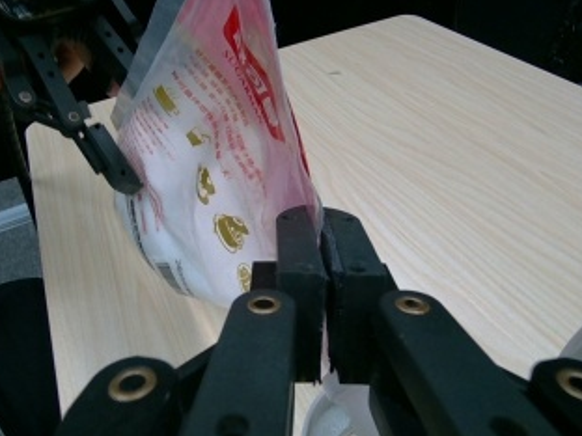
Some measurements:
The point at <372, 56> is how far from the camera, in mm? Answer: 556
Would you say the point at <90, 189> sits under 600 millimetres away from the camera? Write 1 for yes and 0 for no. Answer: 1
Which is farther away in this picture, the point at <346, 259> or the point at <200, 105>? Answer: point at <200, 105>
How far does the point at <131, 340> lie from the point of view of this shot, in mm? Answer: 275
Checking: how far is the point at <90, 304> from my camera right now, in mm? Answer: 296
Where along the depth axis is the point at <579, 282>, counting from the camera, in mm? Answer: 294
